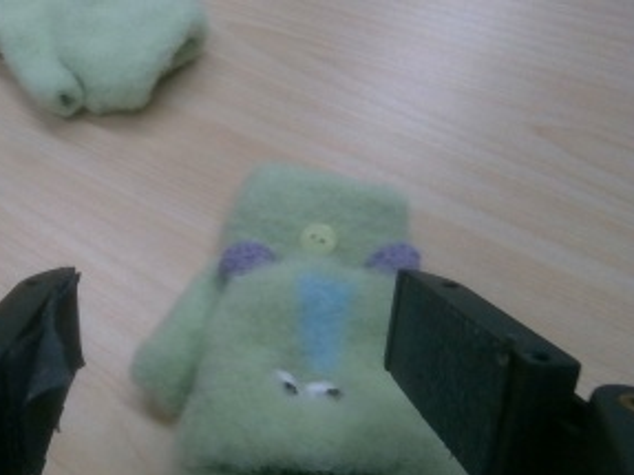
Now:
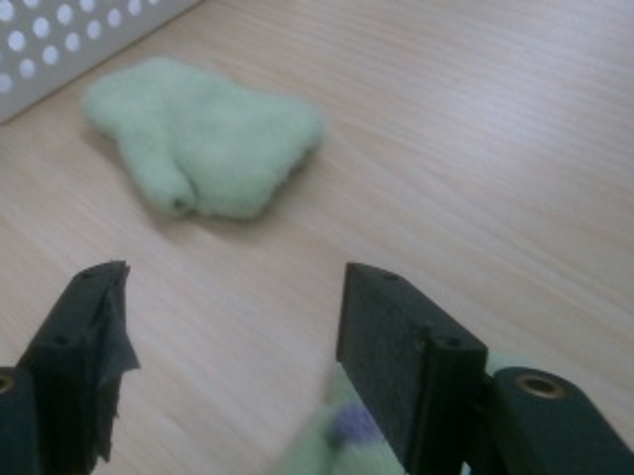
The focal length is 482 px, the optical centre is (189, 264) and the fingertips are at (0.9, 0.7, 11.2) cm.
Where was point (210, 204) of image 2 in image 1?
[97, 95]
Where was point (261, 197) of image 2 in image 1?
[146, 81]
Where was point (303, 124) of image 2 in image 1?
[183, 11]
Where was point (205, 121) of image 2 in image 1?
[87, 18]
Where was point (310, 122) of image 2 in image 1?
[190, 9]
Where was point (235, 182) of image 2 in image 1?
[118, 69]
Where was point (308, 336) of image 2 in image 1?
[202, 207]
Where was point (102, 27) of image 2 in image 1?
out of view
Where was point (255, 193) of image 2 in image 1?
[139, 77]
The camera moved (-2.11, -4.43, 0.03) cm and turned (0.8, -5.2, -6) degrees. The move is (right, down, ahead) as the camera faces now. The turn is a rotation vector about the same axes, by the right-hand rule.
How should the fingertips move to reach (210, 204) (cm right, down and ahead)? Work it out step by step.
Match in image 1: (97, 95)
Lens distortion: small
Without the rotation = (97, 95) rotated by (-0.8, 5.2, 6) degrees = (159, 98)
Shift in y = 98 - 204 = -106 px
Pixels from centre = 98 - 264 = -166 px
Depth = (focal length * move down - pixels from centre * move ahead) / shift = (482 * (-4.43) - (-166) * 0.03) / (-106) = (-2135.26 - (-4.98)) / (-106) = -2130.28 / (-106) = 20.1 cm
Right of the camera = (x - centre x) * depth / focal length = (210 - 189) * 20.1 / 482 = 0.9 cm
Down from the camera = (y - centre y) * depth / focal length = (204 - 264) * 20.1 / 482 = -2.5 cm
From the fingertips = (right, down, depth) - fingertips = (0.9, -2.5, 20.1) - (0.9, 0.7, 11.2) = (0.0, -3.2, 8.9) cm
Between the fingers? no
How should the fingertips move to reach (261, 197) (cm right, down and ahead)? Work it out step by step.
Match in image 1: (146, 81)
Lens distortion: small
Without the rotation = (146, 81) rotated by (-0.8, 5.2, 6) degrees = (209, 88)
Shift in y = 88 - 197 = -109 px
Pixels from centre = 88 - 264 = -176 px
Depth = (focal length * move down - pixels from centre * move ahead) / shift = (482 * (-4.43) - (-176) * 0.03) / (-109) = (-2135.26 - (-5.28)) / (-109) = -2129.98 / (-109) = 19.5 cm
Right of the camera = (x - centre x) * depth / focal length = (261 - 189) * 19.5 / 482 = 2.9 cm
Down from the camera = (y - centre y) * depth / focal length = (197 - 264) * 19.5 / 482 = -2.7 cm
From the fingertips = (right, down, depth) - fingertips = (2.9, -2.7, 19.5) - (0.9, 0.7, 11.2) = (2.0, -3.4, 8.3) cm
Between the fingers? no
